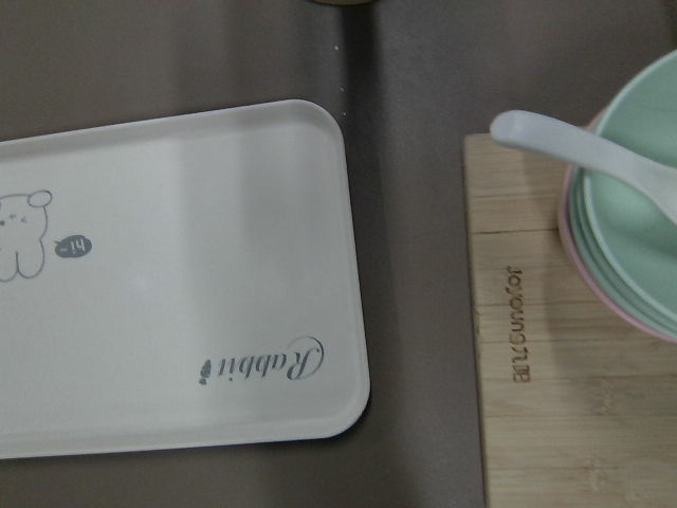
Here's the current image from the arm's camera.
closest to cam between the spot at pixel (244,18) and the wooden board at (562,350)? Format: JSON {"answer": "wooden board at (562,350)"}
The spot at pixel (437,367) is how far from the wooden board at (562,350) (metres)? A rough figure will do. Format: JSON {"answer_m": 0.07}
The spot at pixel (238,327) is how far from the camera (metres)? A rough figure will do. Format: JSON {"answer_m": 0.29}
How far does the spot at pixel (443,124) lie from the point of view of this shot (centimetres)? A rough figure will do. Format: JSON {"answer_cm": 28}
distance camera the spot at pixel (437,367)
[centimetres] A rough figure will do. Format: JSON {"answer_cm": 27}
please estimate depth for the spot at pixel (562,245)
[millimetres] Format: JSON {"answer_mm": 257}
